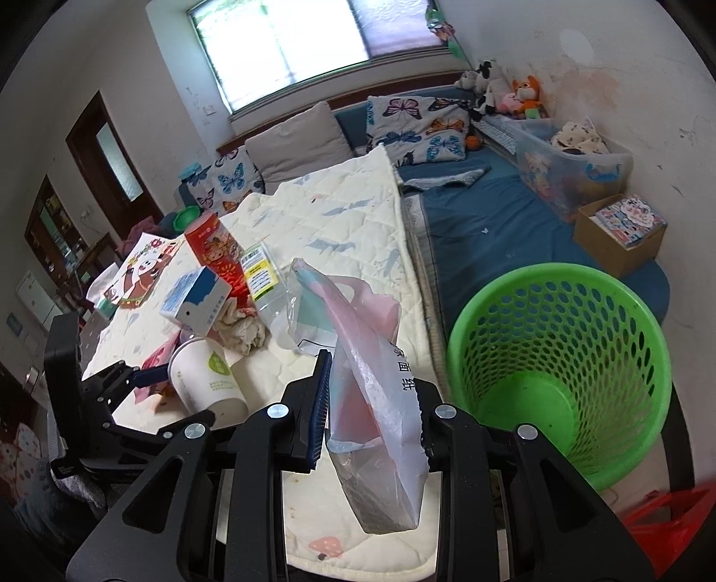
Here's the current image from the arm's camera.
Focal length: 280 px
Input: what is distance of the surface at [285, 67] to the camera
Output: 69.6 inches
Input: The surface at [198, 366] is how far from the camera?
Output: 8.7 inches
Input: Please determine whether the surface at [228, 106] is closer to the camera than the surface at [205, 117].
Output: No
Input: Which is closer to the camera if you compare the surface at [407, 212] and the surface at [462, 328]?
Output: The surface at [462, 328]
Input: The surface at [462, 239] — depth?
Output: 31.1 inches
